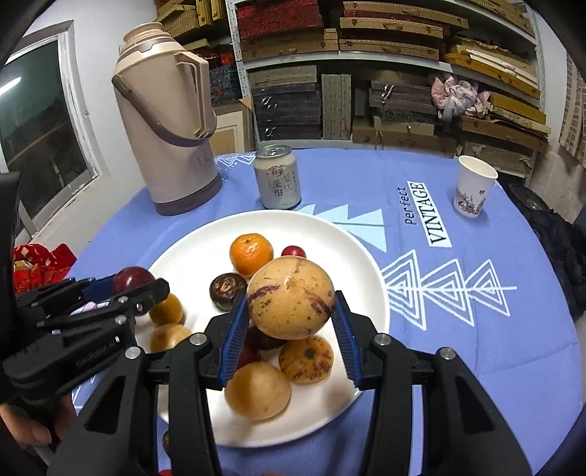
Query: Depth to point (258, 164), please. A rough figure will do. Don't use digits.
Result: Thirty centimetres
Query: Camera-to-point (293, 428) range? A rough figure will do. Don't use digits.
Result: Eleven centimetres
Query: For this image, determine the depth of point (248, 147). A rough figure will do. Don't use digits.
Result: One hundred twenty-one centimetres
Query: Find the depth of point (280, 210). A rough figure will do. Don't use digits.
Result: Twenty-eight centimetres
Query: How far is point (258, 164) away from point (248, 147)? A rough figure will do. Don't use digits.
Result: One hundred three centimetres
